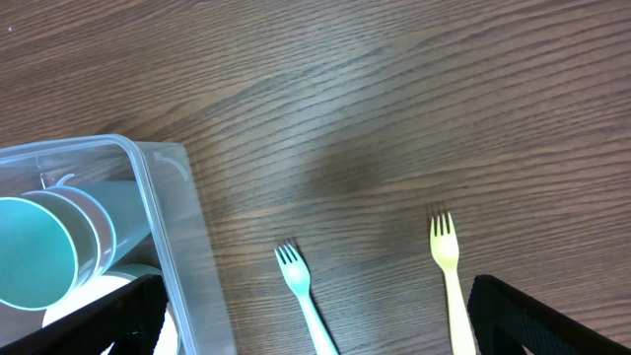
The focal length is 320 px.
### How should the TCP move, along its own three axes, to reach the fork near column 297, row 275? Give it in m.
left by 0.016 meters, down by 0.148 meters and forward by 0.174 meters

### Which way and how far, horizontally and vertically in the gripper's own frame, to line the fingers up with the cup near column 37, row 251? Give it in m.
left by 0.185 meters and down by 0.063 meters

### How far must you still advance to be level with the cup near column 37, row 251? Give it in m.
~0.099 meters

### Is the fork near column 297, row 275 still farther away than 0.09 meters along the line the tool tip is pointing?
yes

